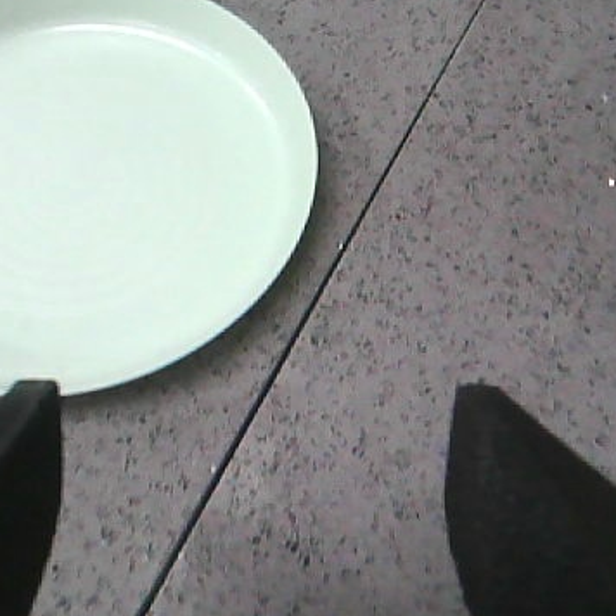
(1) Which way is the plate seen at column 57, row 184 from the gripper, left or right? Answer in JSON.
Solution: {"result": "left"}
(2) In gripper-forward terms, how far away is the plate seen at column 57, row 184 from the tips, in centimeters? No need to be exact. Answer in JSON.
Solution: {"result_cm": 21}
